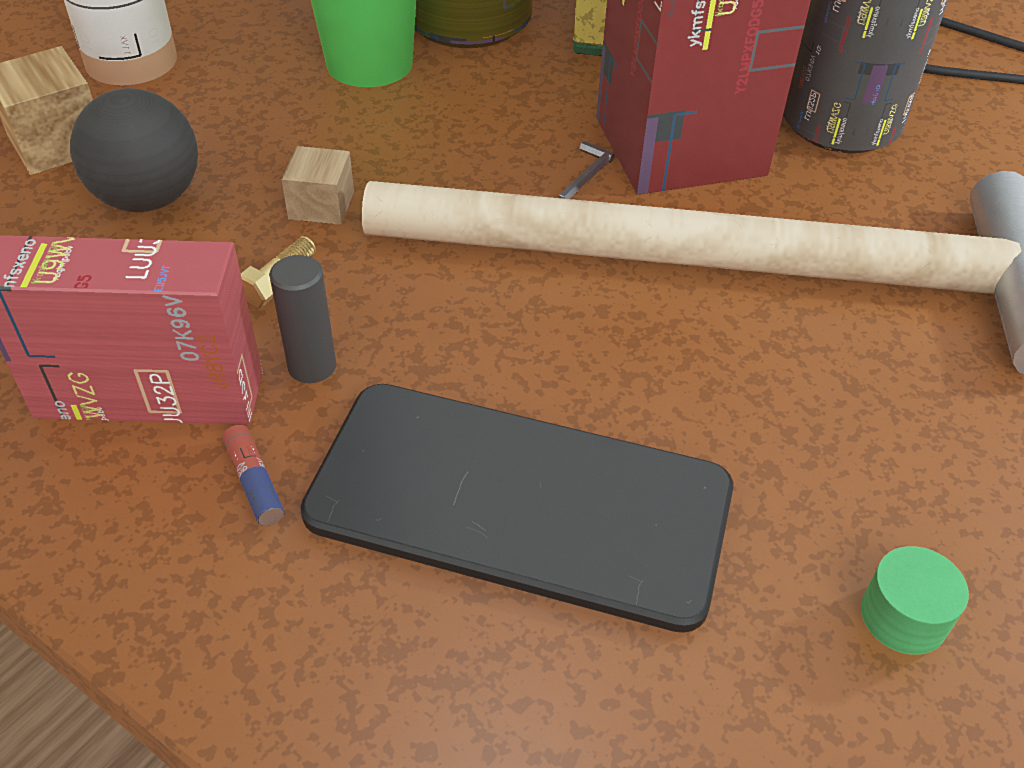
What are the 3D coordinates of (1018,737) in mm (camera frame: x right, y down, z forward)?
(164, 115, 346)

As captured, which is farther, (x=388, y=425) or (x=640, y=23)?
(x=640, y=23)

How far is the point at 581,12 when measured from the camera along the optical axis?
1.967 ft

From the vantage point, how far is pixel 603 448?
1.354ft

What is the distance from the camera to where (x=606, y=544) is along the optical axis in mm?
383

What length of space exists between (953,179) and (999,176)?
0.134 ft

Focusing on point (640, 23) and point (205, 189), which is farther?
point (205, 189)

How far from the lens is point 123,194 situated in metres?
0.485

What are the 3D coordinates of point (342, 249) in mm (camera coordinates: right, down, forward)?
(-79, -63, 500)

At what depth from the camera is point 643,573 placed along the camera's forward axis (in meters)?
0.375

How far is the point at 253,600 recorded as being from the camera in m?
0.374

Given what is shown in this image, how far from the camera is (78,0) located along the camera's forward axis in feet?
1.816

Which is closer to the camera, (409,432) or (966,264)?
(409,432)

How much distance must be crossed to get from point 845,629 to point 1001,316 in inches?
7.02

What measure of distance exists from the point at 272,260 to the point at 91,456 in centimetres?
11.8

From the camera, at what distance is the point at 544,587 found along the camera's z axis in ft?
1.221

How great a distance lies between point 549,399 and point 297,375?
10.4 centimetres
